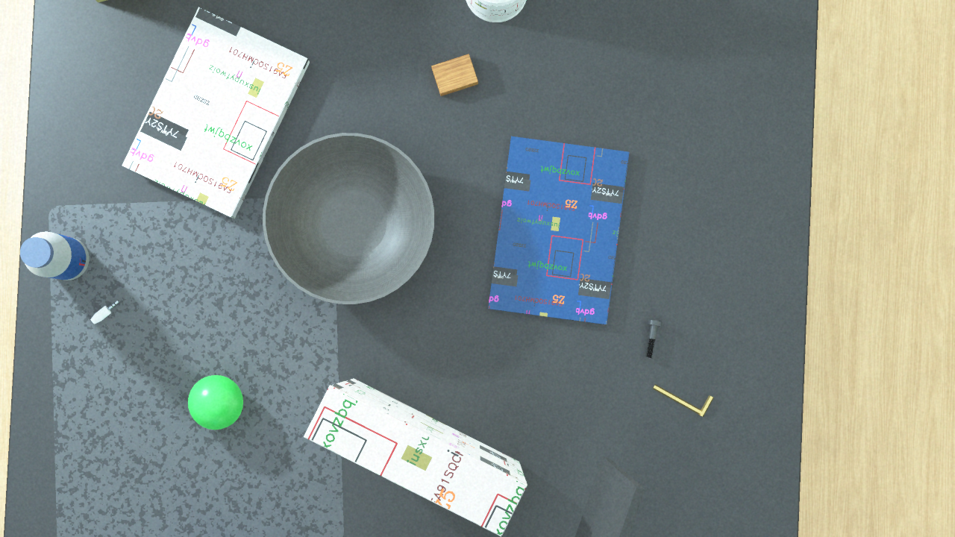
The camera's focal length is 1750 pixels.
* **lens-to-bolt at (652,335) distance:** 1.84 metres
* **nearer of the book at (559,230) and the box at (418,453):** the box
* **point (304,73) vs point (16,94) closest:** point (304,73)
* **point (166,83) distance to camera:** 1.84 metres
